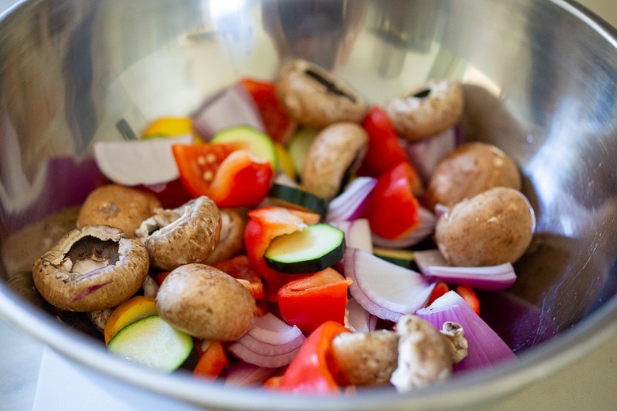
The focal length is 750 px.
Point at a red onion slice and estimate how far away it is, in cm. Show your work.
Pixel: (465, 273)
Endpoints: (415, 262), (514, 281)
Span in the image = sqrt((514 - 415)^2 + (281 - 262)^2) = 101 px
Actual span: about 4.8 cm
Distance from the camera = focal length * actual span / span in the image = 750 * 4.8 / 101 = 35.6 cm
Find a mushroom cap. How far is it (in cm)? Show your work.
Pixel: (91, 269)
Endpoints: (34, 282), (147, 256)
Span in the image = sqrt((147 - 34)^2 + (282 - 256)^2) = 116 px
Actual span: about 4.9 cm
Distance from the camera = focal length * actual span / span in the image = 750 * 4.9 / 116 = 31.7 cm
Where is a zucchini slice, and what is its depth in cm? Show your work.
Pixel: (153, 344)
Endpoints: (111, 338), (192, 348)
Span in the image = sqrt((192 - 111)^2 + (348 - 338)^2) = 82 px
Actual span: about 3.3 cm
Distance from the camera = focal length * actual span / span in the image = 750 * 3.3 / 82 = 30.2 cm
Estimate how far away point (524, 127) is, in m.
0.406
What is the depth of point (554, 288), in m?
0.356
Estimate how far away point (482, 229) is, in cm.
35.6
